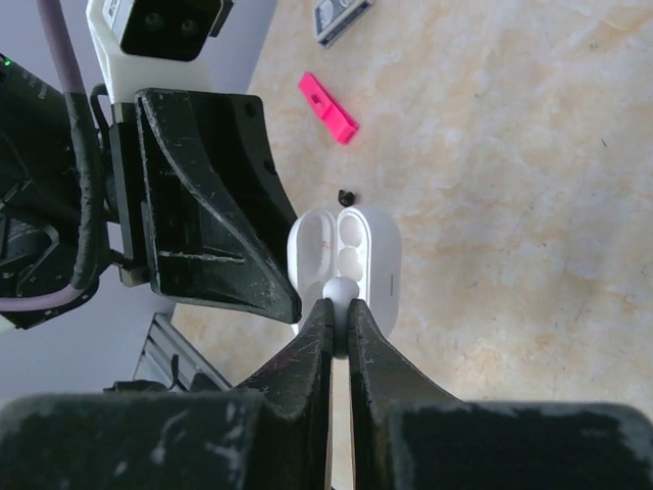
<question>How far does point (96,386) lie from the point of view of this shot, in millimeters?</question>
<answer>776 mm.</answer>
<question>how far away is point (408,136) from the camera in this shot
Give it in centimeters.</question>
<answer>45.4 cm.</answer>
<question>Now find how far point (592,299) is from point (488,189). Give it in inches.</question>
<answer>4.9 in.</answer>
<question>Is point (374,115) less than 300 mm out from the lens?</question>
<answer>Nope.</answer>
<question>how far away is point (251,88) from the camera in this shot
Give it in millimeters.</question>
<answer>741 mm.</answer>
